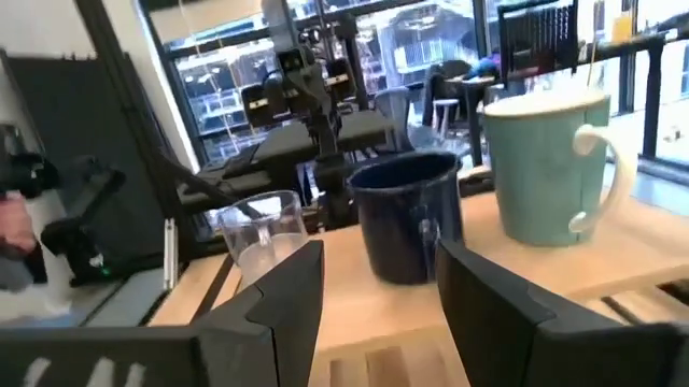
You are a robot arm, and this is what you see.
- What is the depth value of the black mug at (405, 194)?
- 25.6 centimetres
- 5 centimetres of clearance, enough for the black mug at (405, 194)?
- no
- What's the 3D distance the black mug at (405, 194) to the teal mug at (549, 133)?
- 11.7 centimetres
